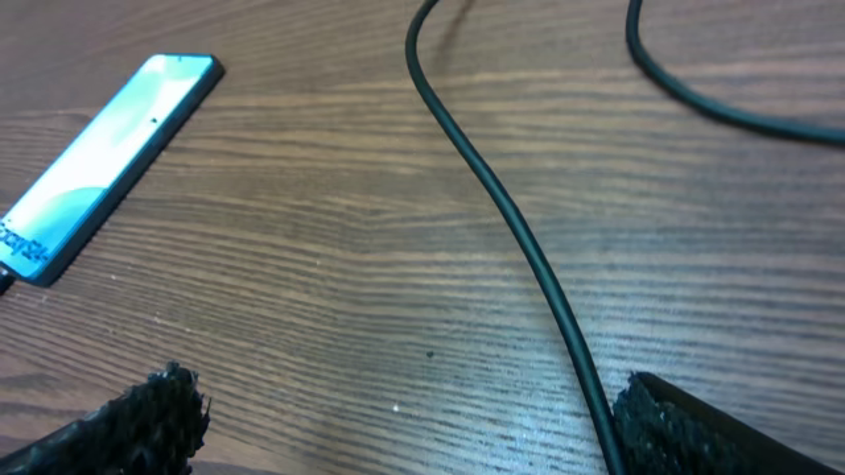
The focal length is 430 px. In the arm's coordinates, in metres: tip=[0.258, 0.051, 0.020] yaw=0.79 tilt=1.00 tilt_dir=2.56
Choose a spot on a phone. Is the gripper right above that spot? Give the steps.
Phone: pixel (62, 209)
Where the gripper would land: (452, 415)
Offset right in the image ≈ -0.211 m
Offset up in the image ≈ 0.109 m
Image right, in the arm's axes = (cos(yaw), sin(yaw)) = (cos(0.79), sin(0.79)) = (0.704, 0.710)
Image up, in the arm's axes = (-sin(yaw), cos(yaw)) = (-0.710, 0.704)
Move = offset right × image right + offset up × image up = -0.211 × (0.704, 0.710) + 0.109 × (-0.710, 0.704) = (-0.226, -0.073) m
New position = tip + move = (0.258, 0.051) + (-0.226, -0.073) = (0.032, -0.022) m
Distance to move = √((-0.226)² + (-0.073)²) = 0.237 m
Lined up (within 0.02 m)? 0.237 ≥ 0.02, so no
